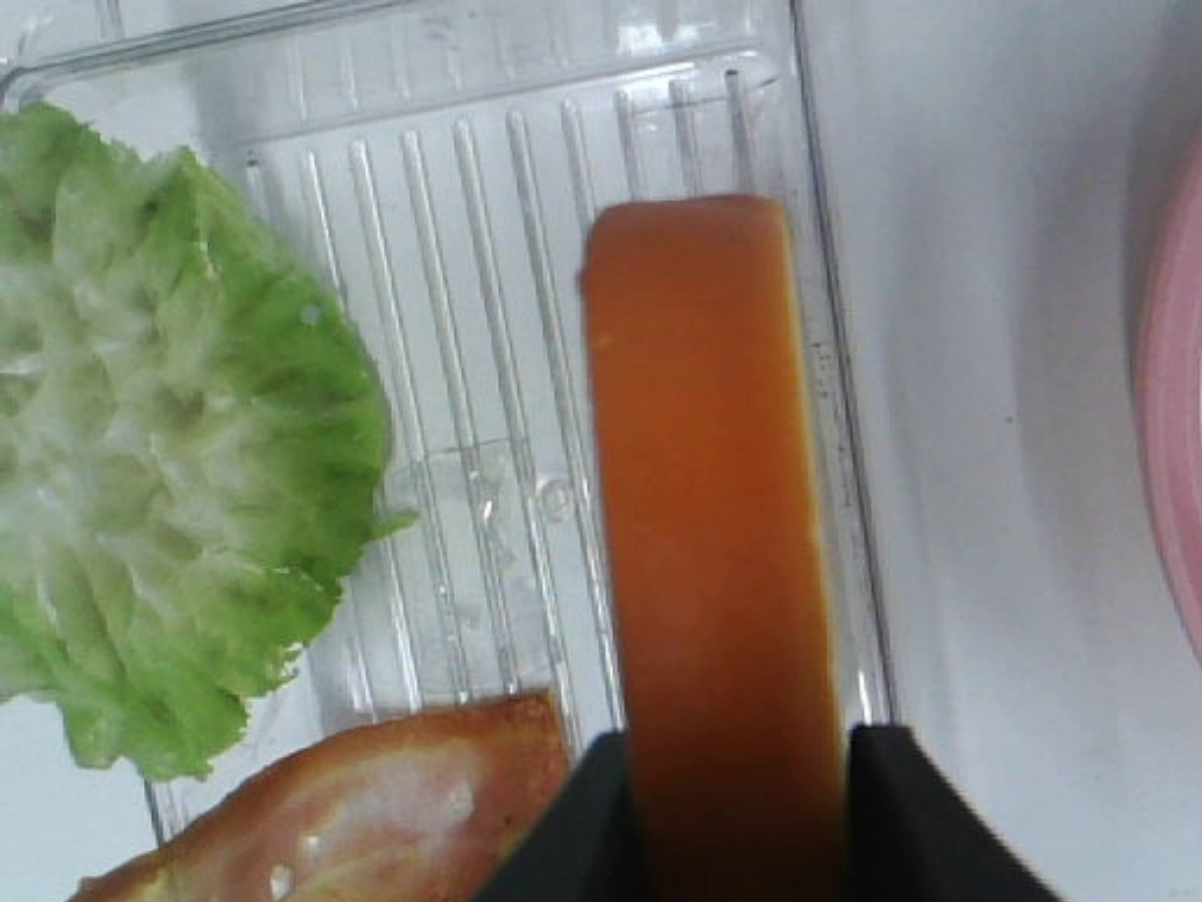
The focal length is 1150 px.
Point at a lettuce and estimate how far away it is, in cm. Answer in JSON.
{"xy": [194, 413], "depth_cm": 21.8}
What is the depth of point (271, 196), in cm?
23.6
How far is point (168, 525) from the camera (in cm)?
20.7
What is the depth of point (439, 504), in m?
0.241
